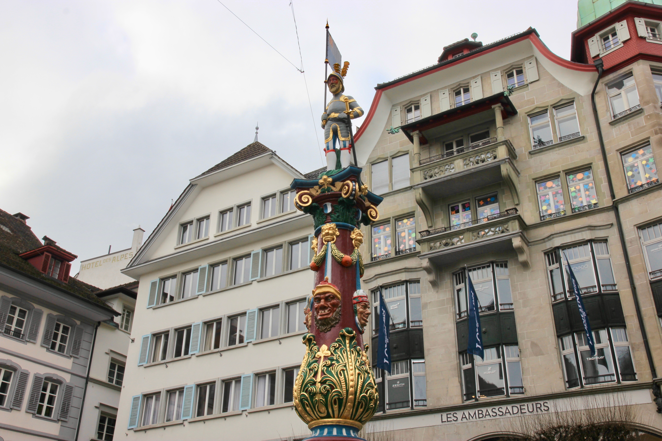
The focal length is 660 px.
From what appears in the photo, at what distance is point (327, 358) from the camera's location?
1104cm

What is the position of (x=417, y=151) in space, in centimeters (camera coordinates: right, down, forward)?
(351, -279, 2680)

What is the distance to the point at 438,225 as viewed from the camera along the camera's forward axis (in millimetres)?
25953

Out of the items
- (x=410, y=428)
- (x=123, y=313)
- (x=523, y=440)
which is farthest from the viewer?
(x=123, y=313)

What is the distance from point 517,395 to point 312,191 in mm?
11541

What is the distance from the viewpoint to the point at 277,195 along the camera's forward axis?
30469 millimetres

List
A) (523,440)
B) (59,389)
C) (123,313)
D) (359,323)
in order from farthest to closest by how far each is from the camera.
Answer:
(123,313), (59,389), (523,440), (359,323)

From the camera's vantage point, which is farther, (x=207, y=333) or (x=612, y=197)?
(x=207, y=333)

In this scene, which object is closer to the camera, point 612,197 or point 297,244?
point 612,197

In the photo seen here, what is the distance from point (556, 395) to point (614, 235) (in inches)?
227

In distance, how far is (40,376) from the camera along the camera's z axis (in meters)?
29.8

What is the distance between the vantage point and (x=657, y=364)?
1897 cm

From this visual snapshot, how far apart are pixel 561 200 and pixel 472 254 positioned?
3.69m

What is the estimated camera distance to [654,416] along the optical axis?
1844 cm

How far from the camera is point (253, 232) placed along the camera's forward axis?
29.7 metres

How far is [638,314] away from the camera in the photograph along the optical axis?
20.0 metres

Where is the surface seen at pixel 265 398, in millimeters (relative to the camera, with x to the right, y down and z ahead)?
(-2571, 6983, 25812)

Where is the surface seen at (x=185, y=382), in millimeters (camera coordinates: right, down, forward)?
(-6273, 7005, 28438)

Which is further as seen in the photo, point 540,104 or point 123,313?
point 123,313

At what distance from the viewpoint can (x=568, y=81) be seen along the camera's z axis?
2575cm

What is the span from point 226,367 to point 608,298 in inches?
599

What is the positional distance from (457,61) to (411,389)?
14059 millimetres

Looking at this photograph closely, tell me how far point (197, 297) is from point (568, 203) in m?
16.8
